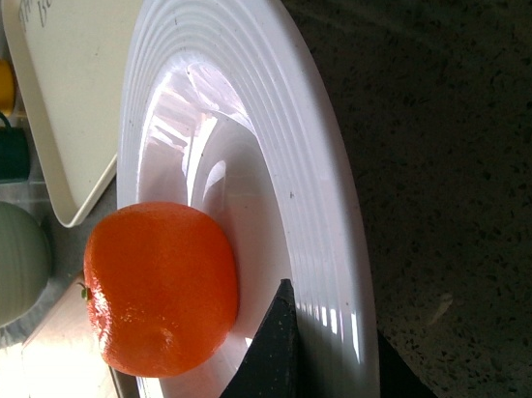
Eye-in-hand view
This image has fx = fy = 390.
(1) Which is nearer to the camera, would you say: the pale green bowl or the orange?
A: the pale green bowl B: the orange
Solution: B
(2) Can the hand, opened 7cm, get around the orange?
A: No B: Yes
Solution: B
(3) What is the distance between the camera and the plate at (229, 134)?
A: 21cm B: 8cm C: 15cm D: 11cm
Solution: C
